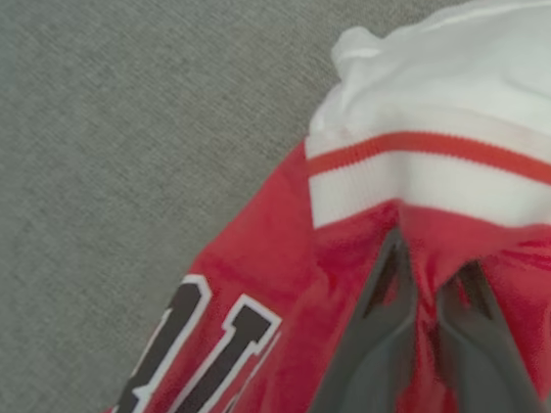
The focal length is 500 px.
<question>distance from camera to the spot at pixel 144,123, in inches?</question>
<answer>7.0 in.</answer>
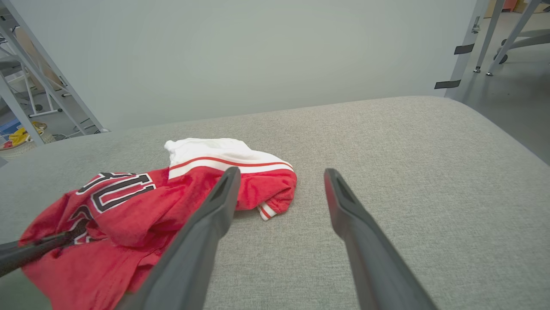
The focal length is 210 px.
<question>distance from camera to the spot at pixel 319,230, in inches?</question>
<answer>8.5 in.</answer>
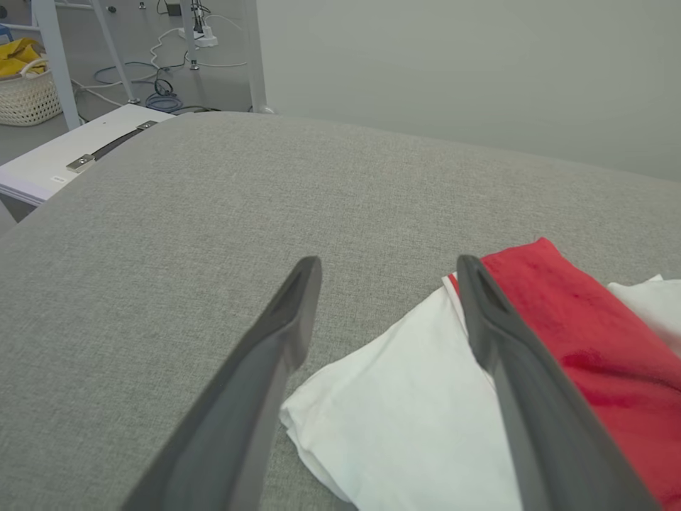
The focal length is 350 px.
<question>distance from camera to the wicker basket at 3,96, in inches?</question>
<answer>37.9 in.</answer>
